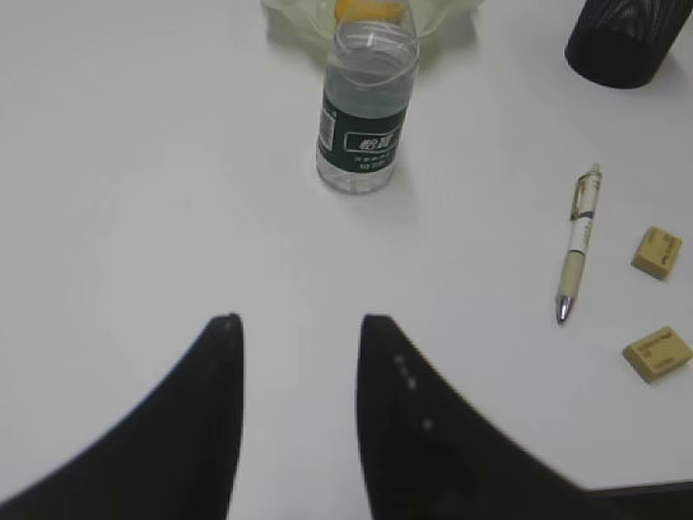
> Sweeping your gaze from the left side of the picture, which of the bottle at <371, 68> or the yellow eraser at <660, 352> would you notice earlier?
the bottle
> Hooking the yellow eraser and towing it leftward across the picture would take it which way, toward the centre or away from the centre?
toward the centre
